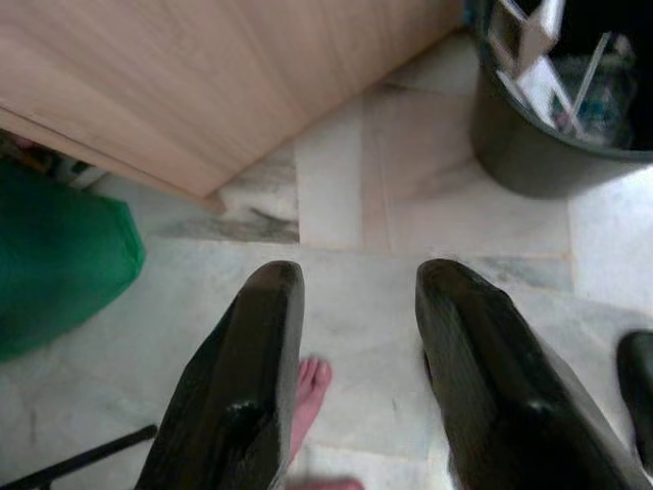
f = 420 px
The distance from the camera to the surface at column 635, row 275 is 60.0 cm.
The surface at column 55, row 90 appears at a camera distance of 33.8 cm.
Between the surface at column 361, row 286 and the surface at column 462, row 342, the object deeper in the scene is the surface at column 361, row 286.
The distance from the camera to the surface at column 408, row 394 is 64.1 cm.
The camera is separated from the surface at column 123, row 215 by 81.4 cm.
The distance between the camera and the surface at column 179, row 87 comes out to 40.8 cm.
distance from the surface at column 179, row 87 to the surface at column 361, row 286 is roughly 40.7 cm
